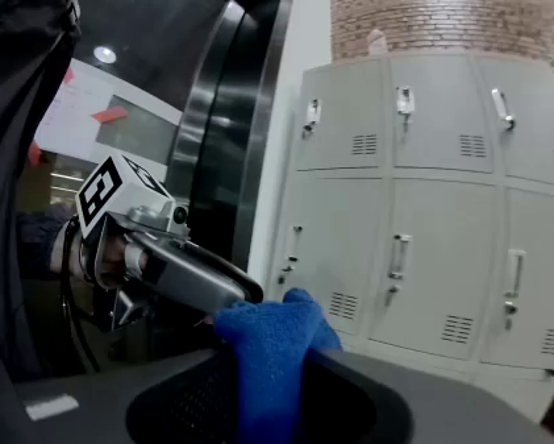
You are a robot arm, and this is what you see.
[request] Tell me how far into the scene the spot at pixel <317, 355> sits, measured from the camera. Use inches. Number only.
[reply] 2.9
[request] Quick check: how far is the spot at pixel <307, 277> from the spot at pixel <362, 166> (inches)? Number only.
[reply] 13.8
[request] Tell me how far it is between the spot at pixel <323, 359> and the spot at pixel <369, 185>. Use inches. Number only.
[reply] 20.9
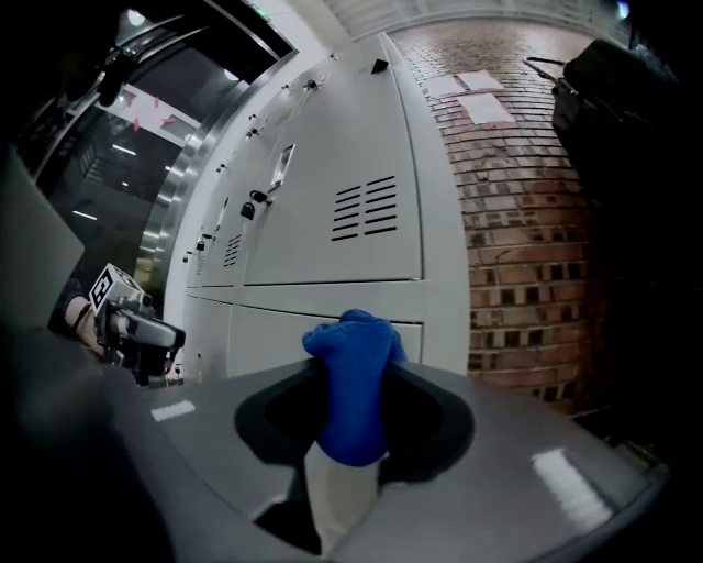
[request] Tell me how far into the scene the spot at pixel <367, 416> sits, measured from the camera. Use inches. Number only.
[reply] 3.0
[request] Quick check: how far is the spot at pixel <309, 214> from the spot at pixel <471, 219> (inches)? Number only.
[reply] 6.7
[request] Tell me how far it is between the spot at pixel <462, 321> and the spot at pixel <367, 416>. Use inches. Number only.
[reply] 3.3
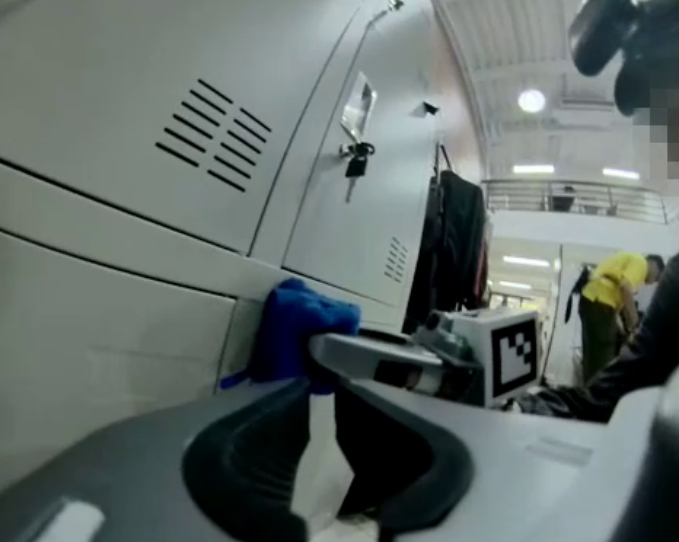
[request] Tell me how far into the scene the spot at pixel <414, 354> sits, measured from the camera. Use inches. Number only.
[reply] 5.9
[request] Quick check: how far is the spot at pixel <503, 236> from the spot at pixel <212, 388> (inches)? Number only.
[reply] 200.5
[request] Tell me how far it is between the spot at pixel <226, 134> and the spot at pixel <147, 147>. Use inches. Number only.
[reply] 2.1
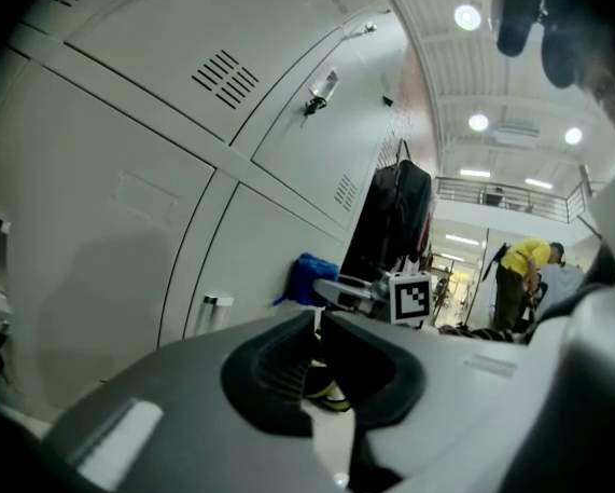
[request] Tell me how far into the scene the spot at pixel <200, 272> sits, measured from the camera. Use inches. Number only.
[reply] 7.1
[request] Quick check: how far is the spot at pixel <228, 134> from the spot at pixel <329, 259> (inches)? Number only.
[reply] 11.3
[request] Tell me how far it is between the spot at pixel <334, 88> and the spot at pixel <309, 247>. Use inches. Number only.
[reply] 12.7
